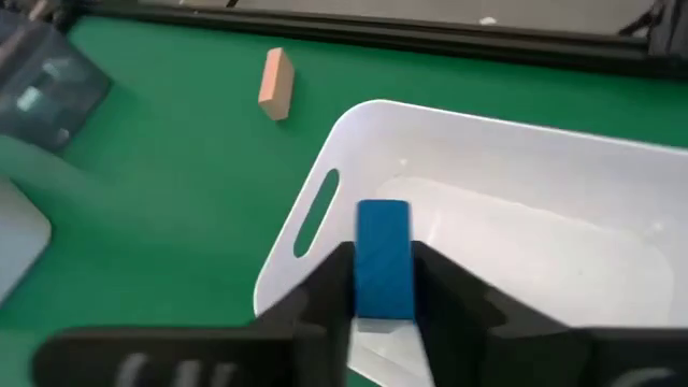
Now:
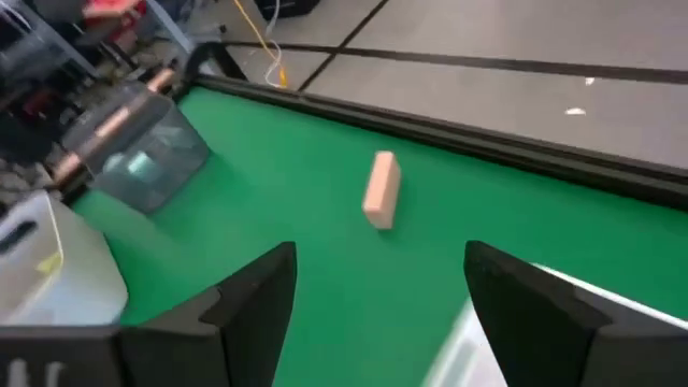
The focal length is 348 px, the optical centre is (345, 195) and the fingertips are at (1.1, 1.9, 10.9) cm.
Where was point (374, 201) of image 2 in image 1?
[267, 93]
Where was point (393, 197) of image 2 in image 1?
[288, 89]
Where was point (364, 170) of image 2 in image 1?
[258, 69]
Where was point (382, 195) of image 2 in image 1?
[273, 86]
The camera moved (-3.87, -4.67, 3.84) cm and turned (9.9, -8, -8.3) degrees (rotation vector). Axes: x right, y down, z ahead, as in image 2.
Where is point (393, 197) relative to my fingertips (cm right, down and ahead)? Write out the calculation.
Same point in image 1: (288, 89)
Lens distortion: small
Corrected for the turn = (288, 89) rotated by (-9.9, 8, 8.3) degrees = (349, 149)
Shift in y = 149 - 197 = -48 px
Pixels from centre = 149 - 195 = -46 px
Depth = (focal length * move down - pixels from centre * move ahead) / shift = (348 * (-4.67) - (-46) * 3.84) / (-48) = (-1625.16 - (-176.64)) / (-48) = -1448.52 / (-48) = 30.2 cm
Right of the camera = (x - centre x) * depth / focal length = (393 - 345) * 30.2 / 348 = 4.2 cm
Down from the camera = (y - centre y) * depth / focal length = (197 - 195) * 30.2 / 348 = 0.2 cm
From the fingertips = (right, down, depth) - fingertips = (4.2, 0.2, 30.2) - (1.1, 1.9, 10.9) = (3.1, -1.7, 19.3) cm
Would closing now pinch that exact spot? no
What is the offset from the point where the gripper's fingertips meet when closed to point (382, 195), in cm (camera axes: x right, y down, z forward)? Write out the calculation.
Same point in image 1: (273, 86)
Lens distortion: small
Corrected for the turn = (273, 86) rotated by (-9.9, 8, 8.3) degrees = (336, 145)
Shift in y = 145 - 195 = -50 px
Pixels from centre = 145 - 195 = -50 px
Depth = (focal length * move down - pixels from centre * move ahead) / shift = (348 * (-4.67) - (-50) * 3.84) / (-50) = (-1625.16 - (-192)) / (-50) = -1433.16 / (-50) = 28.7 cm
Right of the camera = (x - centre x) * depth / focal length = (382 - 345) * 28.7 / 348 = 3.1 cm
Down from the camera = (y - centre y) * depth / focal length = (195 - 195) * 28.7 / 348 = 0.0 cm
From the fingertips = (right, down, depth) - fingertips = (3.1, 0.0, 28.7) - (1.1, 1.9, 10.9) = (2.0, -1.9, 17.8) cm
Would closing now pinch that exact spot? no
